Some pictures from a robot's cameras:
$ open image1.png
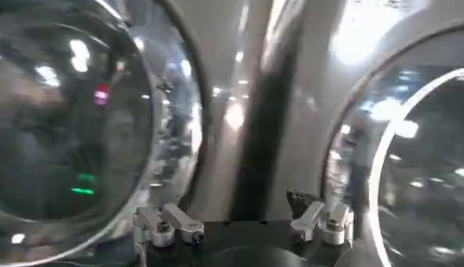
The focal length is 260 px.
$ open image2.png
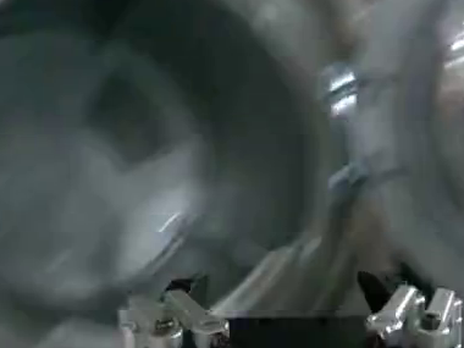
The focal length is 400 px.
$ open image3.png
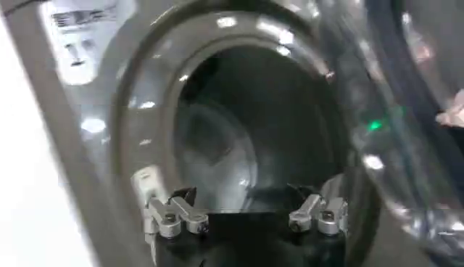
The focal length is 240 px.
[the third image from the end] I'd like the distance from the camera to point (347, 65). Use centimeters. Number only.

37.2

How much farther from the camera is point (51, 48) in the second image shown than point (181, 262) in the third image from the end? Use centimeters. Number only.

24.2

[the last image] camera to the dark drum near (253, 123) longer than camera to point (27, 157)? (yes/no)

yes

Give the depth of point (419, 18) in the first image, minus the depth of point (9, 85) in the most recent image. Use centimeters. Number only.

4.7

